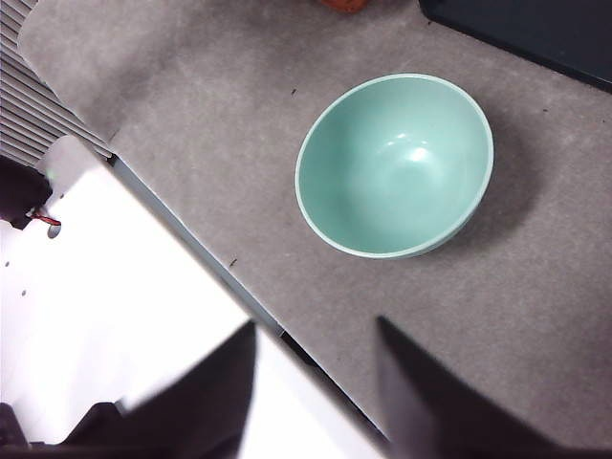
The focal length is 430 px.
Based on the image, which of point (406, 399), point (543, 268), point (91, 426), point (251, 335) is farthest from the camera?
point (91, 426)

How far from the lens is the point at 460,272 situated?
276mm

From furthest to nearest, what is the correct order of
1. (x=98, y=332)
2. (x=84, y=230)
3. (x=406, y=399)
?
(x=84, y=230) > (x=98, y=332) > (x=406, y=399)

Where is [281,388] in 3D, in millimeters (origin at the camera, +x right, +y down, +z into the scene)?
(-22, 111, 298)

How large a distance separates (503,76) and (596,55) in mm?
56

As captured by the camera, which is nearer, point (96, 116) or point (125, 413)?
point (125, 413)

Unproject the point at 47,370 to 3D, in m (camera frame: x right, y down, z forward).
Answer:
(-0.241, 0.129, 0.392)

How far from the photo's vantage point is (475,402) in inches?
3.09

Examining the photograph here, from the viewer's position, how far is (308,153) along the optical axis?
285 mm

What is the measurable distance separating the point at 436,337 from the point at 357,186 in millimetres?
116

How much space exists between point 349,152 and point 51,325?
32.6 centimetres

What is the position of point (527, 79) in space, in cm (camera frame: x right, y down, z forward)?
(14.6, -10.2, 29.7)

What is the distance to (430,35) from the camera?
339 mm

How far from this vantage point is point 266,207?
1.155 feet

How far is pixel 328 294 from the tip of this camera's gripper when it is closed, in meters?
0.185

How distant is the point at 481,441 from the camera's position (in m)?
0.067

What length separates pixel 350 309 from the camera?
297 mm

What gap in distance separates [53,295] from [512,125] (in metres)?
0.428

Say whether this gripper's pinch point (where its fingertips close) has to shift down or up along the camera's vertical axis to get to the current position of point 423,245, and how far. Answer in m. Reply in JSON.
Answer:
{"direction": "up", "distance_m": 0.020}

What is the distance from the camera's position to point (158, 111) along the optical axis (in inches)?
17.39

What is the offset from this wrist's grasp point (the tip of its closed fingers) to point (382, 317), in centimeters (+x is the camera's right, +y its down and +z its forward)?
(4.4, 3.0, 16.3)

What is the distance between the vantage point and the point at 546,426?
23.2 cm

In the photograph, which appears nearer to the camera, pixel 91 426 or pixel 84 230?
pixel 91 426

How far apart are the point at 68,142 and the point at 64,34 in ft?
0.597

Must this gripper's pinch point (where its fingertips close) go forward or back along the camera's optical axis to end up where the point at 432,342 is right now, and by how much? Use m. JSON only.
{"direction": "forward", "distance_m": 0.146}

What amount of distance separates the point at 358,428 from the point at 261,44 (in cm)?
34.1

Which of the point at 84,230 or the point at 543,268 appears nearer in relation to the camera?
the point at 543,268
